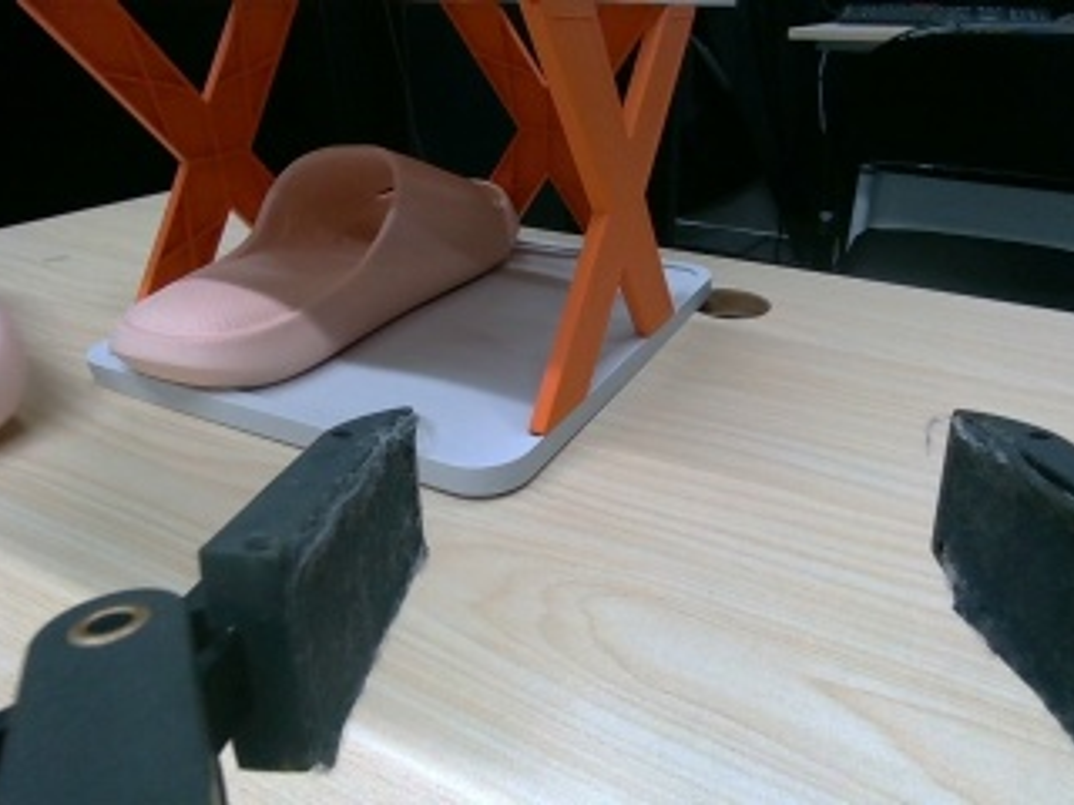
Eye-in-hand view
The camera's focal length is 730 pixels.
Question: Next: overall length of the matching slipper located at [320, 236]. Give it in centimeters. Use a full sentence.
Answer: Along its longest axis, the matching slipper located at [320, 236] measures 19.6 cm.

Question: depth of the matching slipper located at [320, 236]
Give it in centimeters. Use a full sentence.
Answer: The camera is separated from the matching slipper located at [320, 236] by 41.1 cm.

